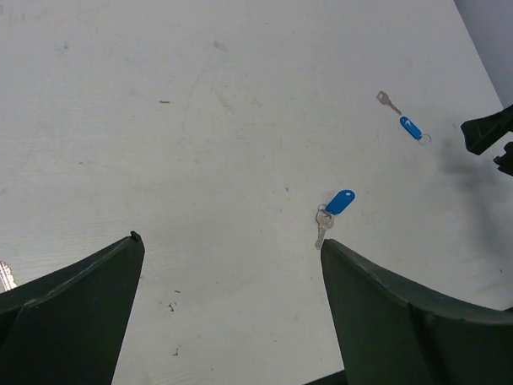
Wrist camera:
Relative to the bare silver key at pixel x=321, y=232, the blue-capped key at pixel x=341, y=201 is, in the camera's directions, 2 cm to the right, 4 cm up and 1 cm back.
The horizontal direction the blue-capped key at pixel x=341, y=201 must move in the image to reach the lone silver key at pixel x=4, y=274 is left.
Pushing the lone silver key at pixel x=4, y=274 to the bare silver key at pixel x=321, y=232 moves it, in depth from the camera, farther
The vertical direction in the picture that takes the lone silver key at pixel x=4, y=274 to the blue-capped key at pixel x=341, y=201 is up.
